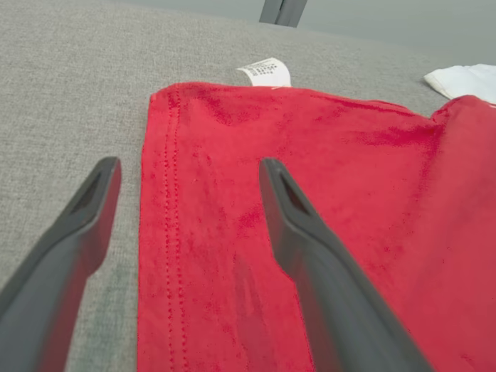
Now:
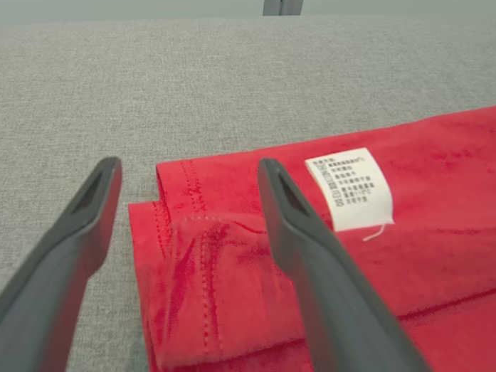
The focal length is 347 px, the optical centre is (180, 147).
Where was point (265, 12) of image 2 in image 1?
[262, 18]
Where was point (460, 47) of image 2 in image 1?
hidden
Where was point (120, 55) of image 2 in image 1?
[106, 45]
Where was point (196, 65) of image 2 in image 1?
[193, 72]
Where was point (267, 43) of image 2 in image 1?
[272, 59]
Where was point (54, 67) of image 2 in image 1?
[25, 49]
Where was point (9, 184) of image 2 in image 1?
out of view
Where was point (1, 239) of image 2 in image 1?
out of view
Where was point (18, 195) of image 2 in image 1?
out of view
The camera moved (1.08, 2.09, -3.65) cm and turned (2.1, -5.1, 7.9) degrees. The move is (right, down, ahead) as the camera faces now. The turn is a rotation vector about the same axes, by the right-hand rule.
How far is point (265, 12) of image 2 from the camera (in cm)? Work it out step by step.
Match in image 1: (262, 18)
Lens distortion: small
Corrected for the turn = (262, 18) rotated by (-2.1, 5.1, -7.9) degrees = (276, 17)
Parallax in x = 276 - 265 = 11 px
Pixels from centre = 276 - 180 = 96 px
Depth = (focal length * move right - pixels from centre * move ahead) / parallax = (347 * 1.08 - 96 * (-3.65)) / 11 = (374.76 - (-350.4)) / 11 = 725.16 / 11 = 65.9 cm
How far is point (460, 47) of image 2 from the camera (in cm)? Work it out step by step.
Match in image 1: hidden, so can't triangulate
Estimated depth ~ 30.0 cm
